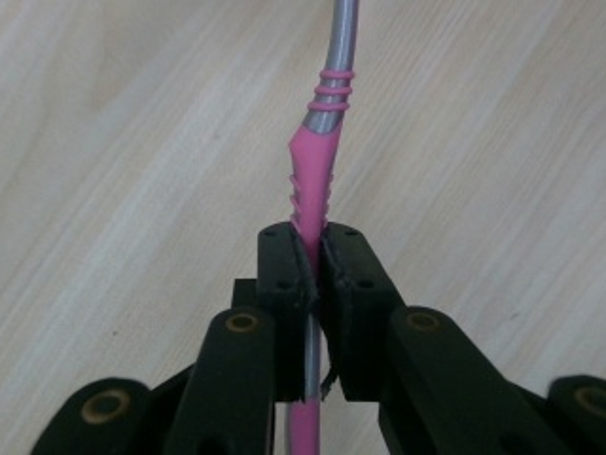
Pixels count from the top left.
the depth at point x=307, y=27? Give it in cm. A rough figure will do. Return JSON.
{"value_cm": 17}

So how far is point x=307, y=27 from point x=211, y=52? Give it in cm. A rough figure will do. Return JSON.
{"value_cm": 4}

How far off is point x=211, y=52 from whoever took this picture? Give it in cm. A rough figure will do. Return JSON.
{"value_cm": 17}

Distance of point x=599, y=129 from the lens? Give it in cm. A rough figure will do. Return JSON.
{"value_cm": 17}

